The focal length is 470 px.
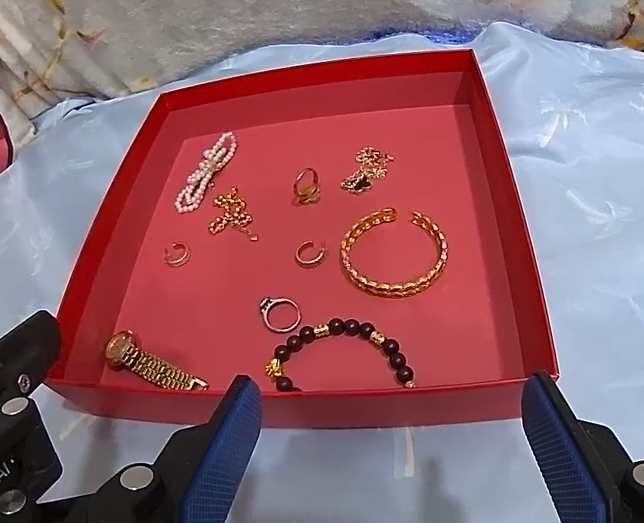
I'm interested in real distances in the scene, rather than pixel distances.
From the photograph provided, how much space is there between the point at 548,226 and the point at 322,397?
6.92 inches

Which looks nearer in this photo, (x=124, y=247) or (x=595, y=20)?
(x=124, y=247)

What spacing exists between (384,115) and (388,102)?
11 millimetres

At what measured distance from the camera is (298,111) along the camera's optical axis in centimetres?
34.6

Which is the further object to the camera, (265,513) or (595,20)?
(595,20)

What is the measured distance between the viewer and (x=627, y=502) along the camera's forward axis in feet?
0.20

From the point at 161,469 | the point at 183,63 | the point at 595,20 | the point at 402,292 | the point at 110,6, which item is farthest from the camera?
the point at 183,63

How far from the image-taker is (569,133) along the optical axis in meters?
0.28

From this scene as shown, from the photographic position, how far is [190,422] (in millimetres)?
219

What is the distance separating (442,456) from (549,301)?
10.1 centimetres

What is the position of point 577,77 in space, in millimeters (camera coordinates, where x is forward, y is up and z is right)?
(316, 152, 201)

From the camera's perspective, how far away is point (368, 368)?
0.732ft

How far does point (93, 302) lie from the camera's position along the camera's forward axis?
254 mm

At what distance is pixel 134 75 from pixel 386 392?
1.560 ft

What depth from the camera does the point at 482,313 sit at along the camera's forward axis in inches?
8.94

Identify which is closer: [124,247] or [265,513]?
[265,513]

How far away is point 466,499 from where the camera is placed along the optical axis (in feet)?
0.57

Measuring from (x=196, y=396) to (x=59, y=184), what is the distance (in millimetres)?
302

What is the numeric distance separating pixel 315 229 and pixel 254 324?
71mm

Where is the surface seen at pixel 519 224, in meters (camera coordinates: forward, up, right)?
(0.205, 0.018, 0.092)

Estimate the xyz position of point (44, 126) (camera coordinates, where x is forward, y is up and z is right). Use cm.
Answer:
(49.9, 16.7, -35.7)

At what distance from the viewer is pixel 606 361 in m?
0.20

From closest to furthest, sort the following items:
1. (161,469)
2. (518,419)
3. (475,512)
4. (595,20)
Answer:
(161,469) → (475,512) → (518,419) → (595,20)
